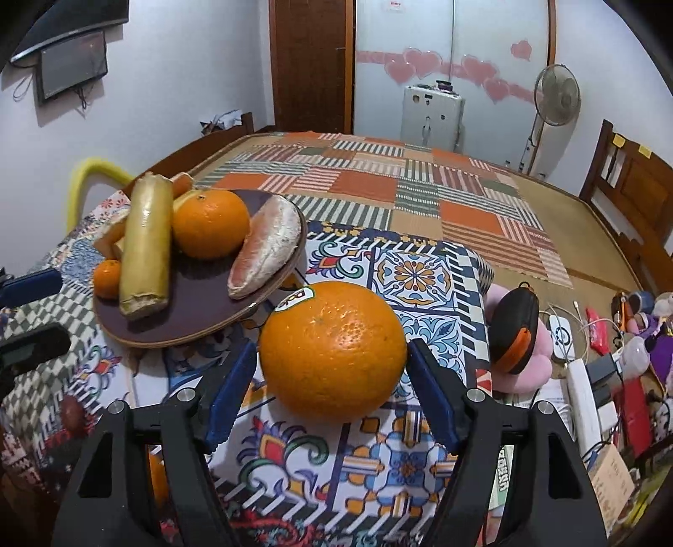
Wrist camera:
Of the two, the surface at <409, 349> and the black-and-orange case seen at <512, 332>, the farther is the black-and-orange case seen at <512, 332>.
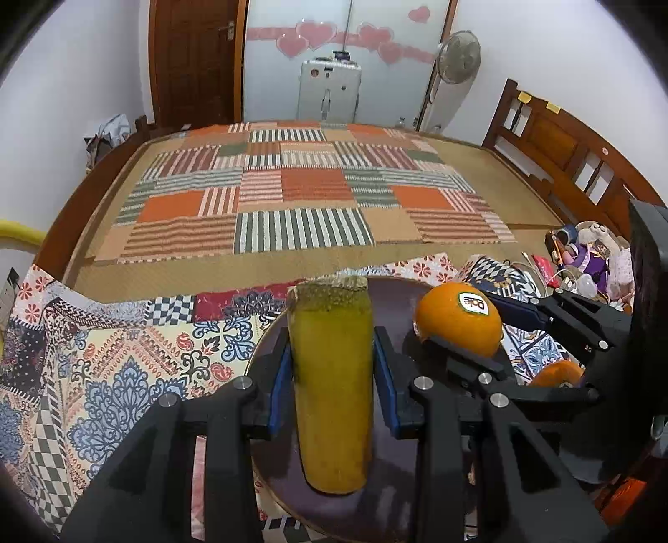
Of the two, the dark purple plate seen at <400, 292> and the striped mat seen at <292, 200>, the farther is the striped mat.
